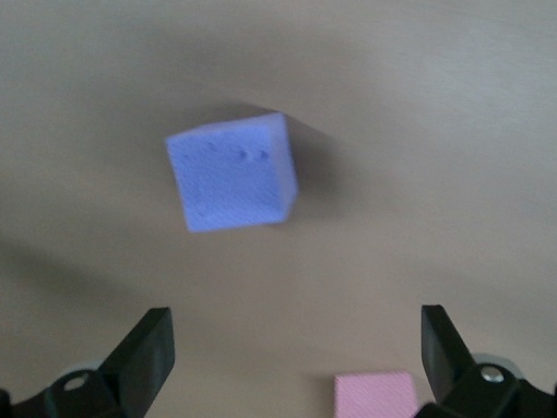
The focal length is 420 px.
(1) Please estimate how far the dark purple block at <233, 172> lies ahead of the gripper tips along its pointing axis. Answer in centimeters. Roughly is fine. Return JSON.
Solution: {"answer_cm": 8}
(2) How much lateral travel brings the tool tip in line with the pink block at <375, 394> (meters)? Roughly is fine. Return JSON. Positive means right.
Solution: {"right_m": 0.05}
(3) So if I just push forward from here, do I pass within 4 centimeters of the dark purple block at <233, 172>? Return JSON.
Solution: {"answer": false}
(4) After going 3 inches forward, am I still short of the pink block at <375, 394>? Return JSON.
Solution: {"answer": true}
